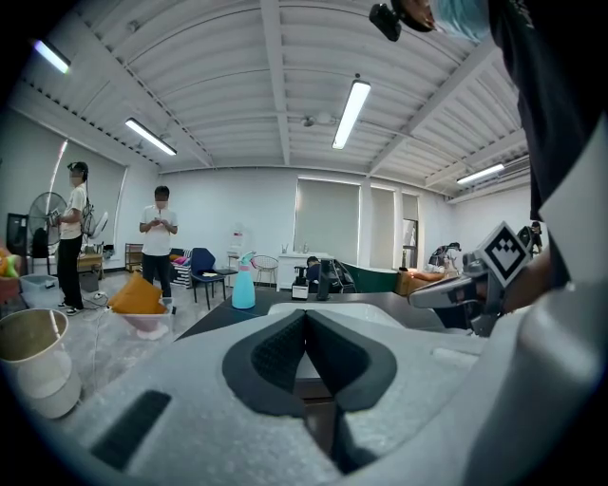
Question: depth from camera for the spray bottle at (244,285)
Measure in feet. Answer in a sentence.
Answer: In camera coordinates, the spray bottle at (244,285) has a depth of 1.6 feet.

Question: Do you think point (218,295) or point (394,233) is closer to the camera? Answer in a sentence.
Answer: Of point (218,295) and point (394,233), the camera is closer to point (218,295).

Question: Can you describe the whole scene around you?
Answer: I am in a large white room with long ceiling lights and tall windows or blinds along the far wall, seen through a fisheye lens. My gripper fills the foreground, with a dark surface and a blue spray bottle just beyond it, and a person in dark clothing stands close on the right. On the left, two people in light tops and dark trousers stand near a large fan, some chairs, and containers, one of which has an orange item on it.

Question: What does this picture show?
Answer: It is a wide-angle view over my gripper's dark-padded jaws into a bright, white-walled room with several people, chairs, bins and a light blue spray bottle.

